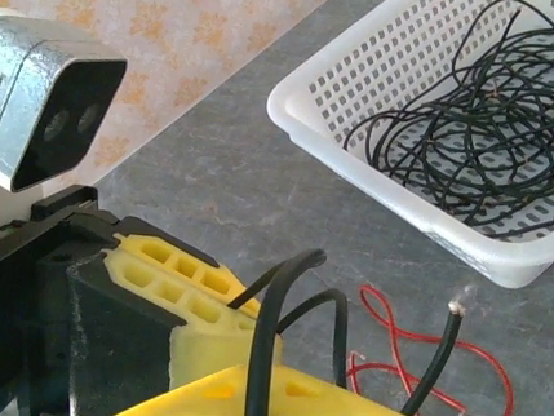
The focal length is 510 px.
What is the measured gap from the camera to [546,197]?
38.7 cm

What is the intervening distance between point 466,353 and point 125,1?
21.94 inches

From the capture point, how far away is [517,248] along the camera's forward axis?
0.263 m

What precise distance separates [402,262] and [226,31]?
1.558 feet

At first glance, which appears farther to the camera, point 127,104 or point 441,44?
point 127,104

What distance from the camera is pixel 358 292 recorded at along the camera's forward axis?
15.74 inches

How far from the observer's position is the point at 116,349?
0.476 feet

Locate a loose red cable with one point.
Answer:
[473,346]

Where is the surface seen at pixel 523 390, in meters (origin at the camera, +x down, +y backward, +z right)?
(0.113, -0.317, 0.153)

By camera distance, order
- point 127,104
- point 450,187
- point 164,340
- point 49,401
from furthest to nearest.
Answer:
point 127,104 → point 450,187 → point 49,401 → point 164,340

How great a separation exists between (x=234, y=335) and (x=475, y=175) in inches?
13.05

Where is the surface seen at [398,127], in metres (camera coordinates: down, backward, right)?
(-0.077, -0.482, 0.115)

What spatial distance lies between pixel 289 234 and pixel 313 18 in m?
0.370

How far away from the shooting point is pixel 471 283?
37.3 cm

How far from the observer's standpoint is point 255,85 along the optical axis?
635 millimetres

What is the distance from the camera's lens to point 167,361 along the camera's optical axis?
14.4 cm

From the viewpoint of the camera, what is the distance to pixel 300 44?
0.662 metres

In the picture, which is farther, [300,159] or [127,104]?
[127,104]
